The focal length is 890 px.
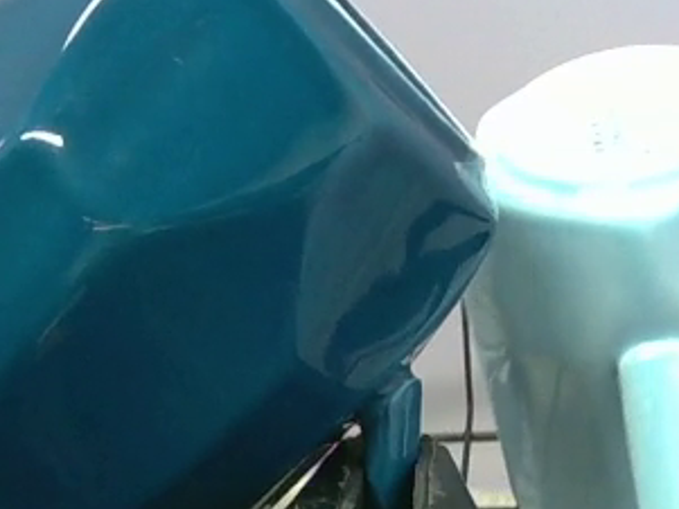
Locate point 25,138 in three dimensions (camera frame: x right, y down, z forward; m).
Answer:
(-0.032, -0.012, 0.096)

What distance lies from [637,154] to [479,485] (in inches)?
14.51

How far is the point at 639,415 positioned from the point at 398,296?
0.067 m

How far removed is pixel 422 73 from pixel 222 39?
29.7 centimetres

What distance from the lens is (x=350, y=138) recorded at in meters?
0.100

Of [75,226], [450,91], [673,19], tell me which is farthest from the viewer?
[450,91]

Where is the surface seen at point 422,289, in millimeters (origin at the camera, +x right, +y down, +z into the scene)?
(11, 5, 115)

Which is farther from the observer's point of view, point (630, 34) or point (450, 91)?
point (450, 91)

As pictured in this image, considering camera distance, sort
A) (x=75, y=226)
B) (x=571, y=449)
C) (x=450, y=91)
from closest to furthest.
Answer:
(x=75, y=226) → (x=571, y=449) → (x=450, y=91)

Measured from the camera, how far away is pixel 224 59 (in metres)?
0.099

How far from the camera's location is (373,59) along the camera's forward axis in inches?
4.27

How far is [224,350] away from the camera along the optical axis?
0.331 ft

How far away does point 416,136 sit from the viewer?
108 millimetres

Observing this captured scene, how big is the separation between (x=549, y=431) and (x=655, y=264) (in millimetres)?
50

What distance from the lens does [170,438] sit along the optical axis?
0.102 m

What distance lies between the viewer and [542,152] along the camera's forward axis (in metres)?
0.168

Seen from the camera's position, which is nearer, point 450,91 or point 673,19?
point 673,19

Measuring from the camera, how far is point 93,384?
0.099 meters

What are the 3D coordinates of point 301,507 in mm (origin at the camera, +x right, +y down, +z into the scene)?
(-5, 32, 110)

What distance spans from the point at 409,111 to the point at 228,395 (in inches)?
1.56

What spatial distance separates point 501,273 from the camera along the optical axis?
0.171m

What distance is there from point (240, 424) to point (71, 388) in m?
0.019

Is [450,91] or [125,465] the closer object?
[125,465]
